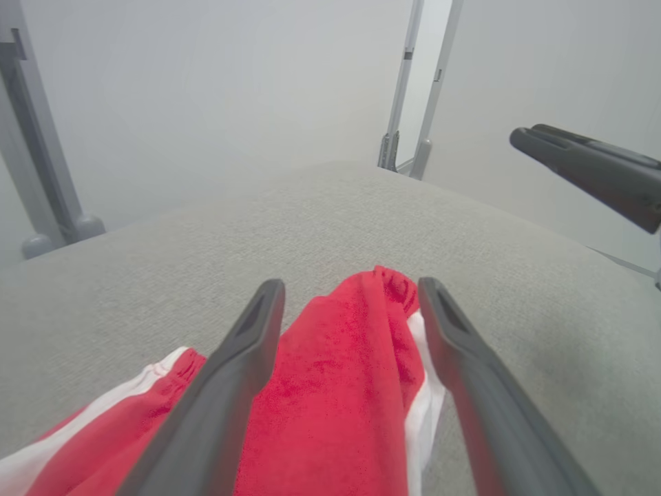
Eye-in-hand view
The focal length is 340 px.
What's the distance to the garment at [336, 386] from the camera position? About 0.153 m
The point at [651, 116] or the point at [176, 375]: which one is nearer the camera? The point at [176, 375]
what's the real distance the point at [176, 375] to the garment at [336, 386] About 0.072 m
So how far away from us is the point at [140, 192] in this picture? About 0.625 m
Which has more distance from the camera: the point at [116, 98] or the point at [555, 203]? The point at [555, 203]
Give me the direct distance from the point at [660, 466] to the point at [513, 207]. About 0.971 m
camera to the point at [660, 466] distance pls About 0.175 m
